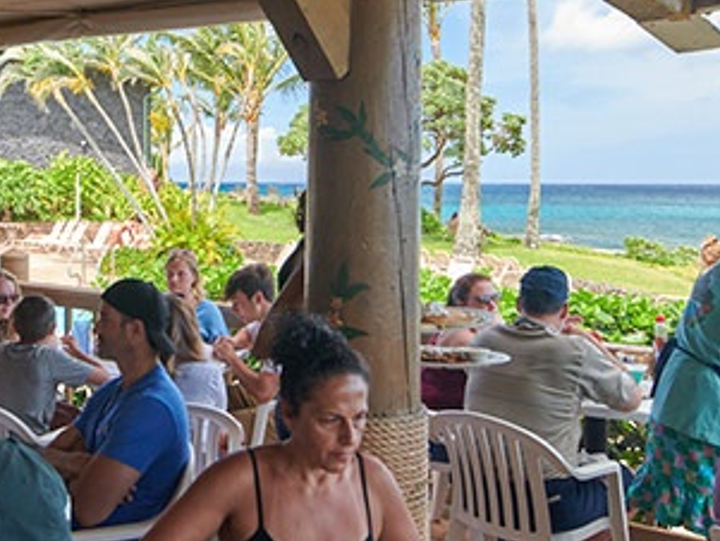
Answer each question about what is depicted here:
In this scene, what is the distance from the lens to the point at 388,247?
2.82 m

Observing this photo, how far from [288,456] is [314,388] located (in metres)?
0.17

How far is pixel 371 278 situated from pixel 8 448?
5.00 ft

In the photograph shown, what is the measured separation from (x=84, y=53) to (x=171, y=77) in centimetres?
260

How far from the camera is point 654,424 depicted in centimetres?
377

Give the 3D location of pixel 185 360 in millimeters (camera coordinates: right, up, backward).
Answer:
(-719, -353, -4131)

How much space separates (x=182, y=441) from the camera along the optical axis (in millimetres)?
2912

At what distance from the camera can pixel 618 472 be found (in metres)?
3.66

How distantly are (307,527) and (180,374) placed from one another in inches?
75.3

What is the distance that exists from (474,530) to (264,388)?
0.93 m

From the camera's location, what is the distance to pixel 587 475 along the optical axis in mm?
3688

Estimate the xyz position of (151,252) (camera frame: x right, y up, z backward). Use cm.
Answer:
(-305, 27, -1461)

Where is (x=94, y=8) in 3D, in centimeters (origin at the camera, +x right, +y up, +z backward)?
(-167, 164, -616)

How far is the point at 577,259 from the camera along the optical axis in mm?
35772

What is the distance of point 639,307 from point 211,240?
5280 mm

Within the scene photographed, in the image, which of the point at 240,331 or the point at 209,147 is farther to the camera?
the point at 209,147

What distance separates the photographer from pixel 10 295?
5312 millimetres

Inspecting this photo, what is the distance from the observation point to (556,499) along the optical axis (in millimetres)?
3824

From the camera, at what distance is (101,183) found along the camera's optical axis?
2492 cm
